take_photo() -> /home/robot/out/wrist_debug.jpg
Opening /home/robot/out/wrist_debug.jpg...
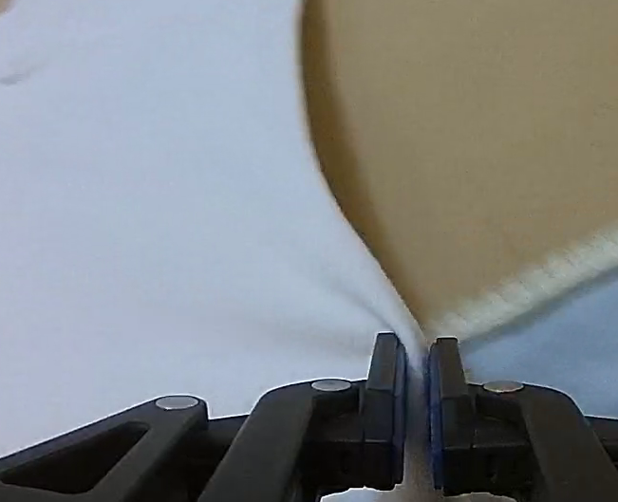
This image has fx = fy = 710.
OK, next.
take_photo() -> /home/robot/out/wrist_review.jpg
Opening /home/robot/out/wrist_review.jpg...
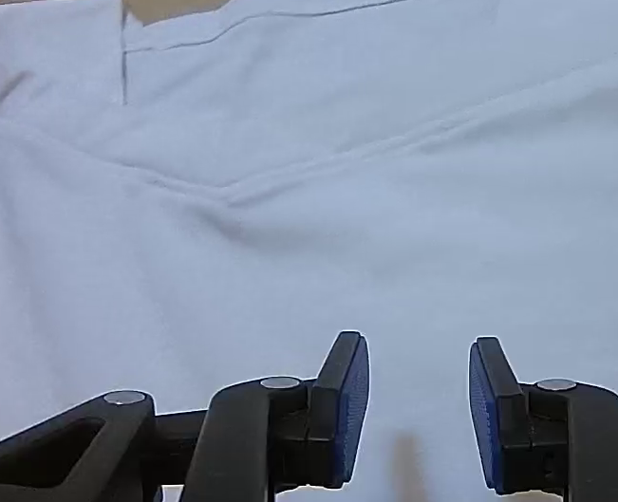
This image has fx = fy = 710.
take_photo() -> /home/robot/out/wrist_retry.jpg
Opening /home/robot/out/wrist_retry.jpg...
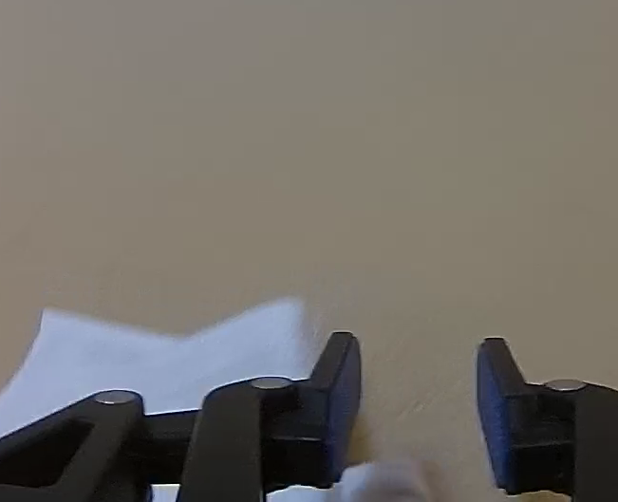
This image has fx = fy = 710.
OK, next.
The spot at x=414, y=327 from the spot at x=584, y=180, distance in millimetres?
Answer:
90mm
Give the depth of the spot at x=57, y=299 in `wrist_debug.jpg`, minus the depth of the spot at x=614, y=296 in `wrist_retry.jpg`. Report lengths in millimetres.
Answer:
134mm
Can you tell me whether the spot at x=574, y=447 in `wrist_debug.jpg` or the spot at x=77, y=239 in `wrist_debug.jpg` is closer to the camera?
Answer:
the spot at x=574, y=447 in `wrist_debug.jpg`
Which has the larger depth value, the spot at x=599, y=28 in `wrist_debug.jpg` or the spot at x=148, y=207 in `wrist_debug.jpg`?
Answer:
the spot at x=148, y=207 in `wrist_debug.jpg`
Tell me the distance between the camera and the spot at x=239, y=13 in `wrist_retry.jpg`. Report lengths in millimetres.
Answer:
419mm
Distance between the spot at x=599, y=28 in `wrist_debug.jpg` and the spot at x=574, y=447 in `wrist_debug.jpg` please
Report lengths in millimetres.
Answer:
259mm
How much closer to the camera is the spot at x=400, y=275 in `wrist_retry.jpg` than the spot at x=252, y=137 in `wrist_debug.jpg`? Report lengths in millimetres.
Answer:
83mm
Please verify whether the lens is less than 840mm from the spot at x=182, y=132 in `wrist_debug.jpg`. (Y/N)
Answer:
Y
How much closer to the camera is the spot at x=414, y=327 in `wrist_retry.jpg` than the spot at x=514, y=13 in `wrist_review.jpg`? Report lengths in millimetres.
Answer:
43mm
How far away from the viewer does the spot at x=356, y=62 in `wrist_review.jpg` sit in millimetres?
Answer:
304mm
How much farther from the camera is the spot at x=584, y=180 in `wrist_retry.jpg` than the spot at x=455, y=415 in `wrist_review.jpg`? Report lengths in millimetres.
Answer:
53mm
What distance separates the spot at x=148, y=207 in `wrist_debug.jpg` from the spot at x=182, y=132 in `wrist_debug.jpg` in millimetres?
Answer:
45mm
